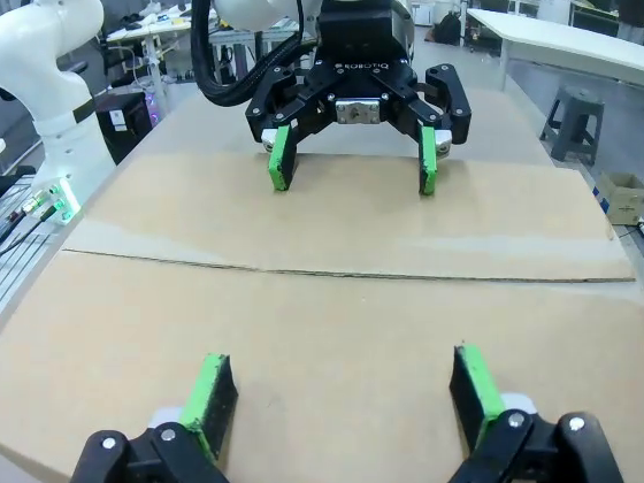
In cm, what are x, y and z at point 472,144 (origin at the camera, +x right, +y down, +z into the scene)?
(20.3, -13.2, 52.8)

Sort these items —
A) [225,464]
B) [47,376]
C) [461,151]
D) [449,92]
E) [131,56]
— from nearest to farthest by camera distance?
[225,464], [47,376], [449,92], [461,151], [131,56]

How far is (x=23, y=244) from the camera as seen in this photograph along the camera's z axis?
615 millimetres

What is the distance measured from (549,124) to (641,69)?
1213mm

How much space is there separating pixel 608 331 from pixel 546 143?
2548 mm

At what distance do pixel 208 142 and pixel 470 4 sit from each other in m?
4.25

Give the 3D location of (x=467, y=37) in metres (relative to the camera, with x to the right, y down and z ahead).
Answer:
(1.607, -2.264, 4.037)

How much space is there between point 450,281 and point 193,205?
162 mm

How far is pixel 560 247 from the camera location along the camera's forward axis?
0.21m

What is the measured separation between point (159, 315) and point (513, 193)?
22.2 centimetres

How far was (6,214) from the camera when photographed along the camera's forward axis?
2.281 ft

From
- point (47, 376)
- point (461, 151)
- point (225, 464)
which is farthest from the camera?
point (461, 151)

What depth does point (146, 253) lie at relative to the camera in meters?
0.21

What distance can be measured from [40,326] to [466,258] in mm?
218

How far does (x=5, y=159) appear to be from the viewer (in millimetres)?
2408

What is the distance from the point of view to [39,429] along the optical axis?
4.97 inches

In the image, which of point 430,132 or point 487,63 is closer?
point 430,132

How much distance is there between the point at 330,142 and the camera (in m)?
0.54

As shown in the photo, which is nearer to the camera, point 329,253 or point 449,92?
point 329,253

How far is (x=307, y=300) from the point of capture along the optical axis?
18.0 centimetres

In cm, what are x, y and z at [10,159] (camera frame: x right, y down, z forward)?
(-234.7, -62.1, 247.5)

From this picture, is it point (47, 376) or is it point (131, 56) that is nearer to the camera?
point (47, 376)

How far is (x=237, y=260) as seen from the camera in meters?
0.22
